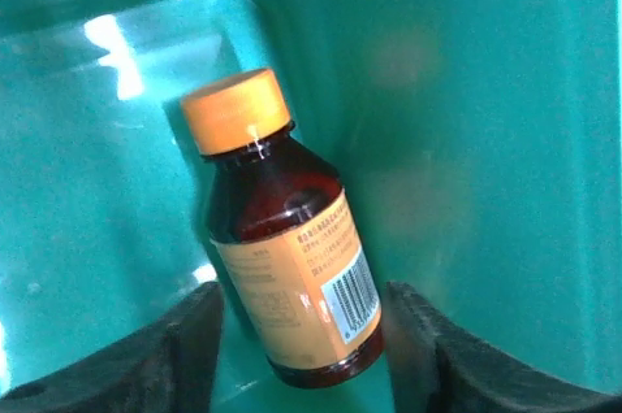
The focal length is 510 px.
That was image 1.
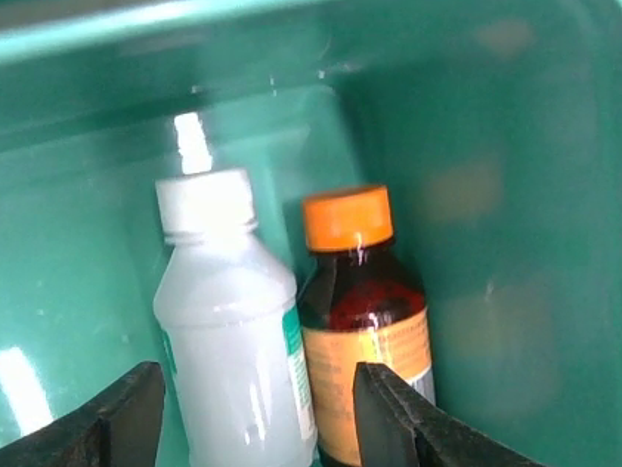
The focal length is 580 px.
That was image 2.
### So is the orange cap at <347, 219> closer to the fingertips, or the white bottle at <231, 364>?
the white bottle

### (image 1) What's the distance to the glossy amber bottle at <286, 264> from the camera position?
14.8 cm

